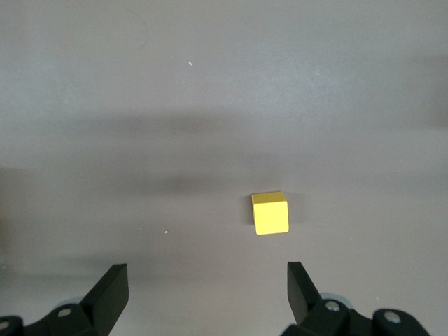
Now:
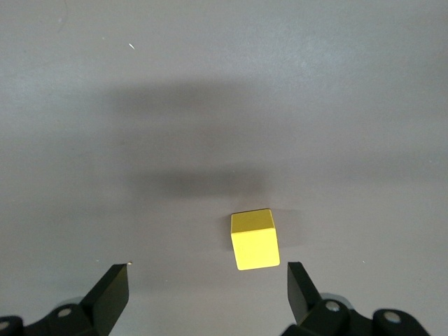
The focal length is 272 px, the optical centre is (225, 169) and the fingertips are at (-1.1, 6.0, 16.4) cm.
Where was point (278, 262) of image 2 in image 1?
[287, 230]
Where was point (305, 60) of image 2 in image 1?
[313, 82]
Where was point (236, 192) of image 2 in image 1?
[256, 176]
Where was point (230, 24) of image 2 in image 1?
[262, 54]
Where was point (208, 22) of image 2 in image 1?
[247, 52]
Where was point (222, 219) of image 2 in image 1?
[244, 198]
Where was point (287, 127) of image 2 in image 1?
[298, 129]
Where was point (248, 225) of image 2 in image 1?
[266, 200]
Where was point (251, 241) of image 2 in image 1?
[268, 211]
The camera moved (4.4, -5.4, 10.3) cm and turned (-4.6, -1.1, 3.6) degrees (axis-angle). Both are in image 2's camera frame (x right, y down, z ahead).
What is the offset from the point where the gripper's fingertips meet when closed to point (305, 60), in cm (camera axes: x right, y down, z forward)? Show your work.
In image 1: (313, 82)
Lens distortion: small
Without the rotation = (313, 82) rotated by (4.6, 1.1, -3.6) degrees = (315, 51)
Parallax in x = 315 − 305 = 10 px
Pixels from centre = 315 − 225 = 90 px
Depth = (focal length × move right − pixels from centre × move ahead) / parallax = (272 × 4.4 − 90 × 10.3) / 10 = (1196.8 − 927) / 10 = 269.8 / 10 = 27.0 cm
Right of the camera = (x − centre x) × depth / focal length = (305 − 225) × 27.0 / 272 = 7.9 cm
Down from the camera = (y − centre y) × depth / focal length = (60 − 169) × 27.0 / 272 = -10.8 cm
Offset = (right, down, depth) − fingertips = (7.9, -10.8, 27.0) − (-1.1, 6.0, 16.4) = (9.0, -16.8, 10.6) cm
Is that point where the fingertips would close? no
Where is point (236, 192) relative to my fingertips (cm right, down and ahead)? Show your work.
In image 1: (256, 176)
Lens distortion: small
Without the rotation = (256, 176) rotated by (4.6, 1.1, -3.6) degrees = (261, 152)
Parallax in y = 152 − 192 = -40 px
Pixels from centre = 152 − 169 = -17 px
Depth = (focal length × move down − pixels from centre × move ahead) / parallax = (272 × (-5.4) − (-17) × 10.3) / (-40) = (-1468.8 − (-175.1)) / (-40) = -1293.7 / (-40) = 32.3 cm
Right of the camera = (x − centre x) × depth / focal length = (236 − 225) × 32.3 / 272 = 1.3 cm
Down from the camera = (y − centre y) × depth / focal length = (192 − 169) × 32.3 / 272 = 2.7 cm
Offset = (right, down, depth) − fingertips = (1.3, 2.7, 32.3) − (-1.1, 6.0, 16.4) = (2.4, -3.3, 15.9) cm
Is that point where the fingertips would close? no
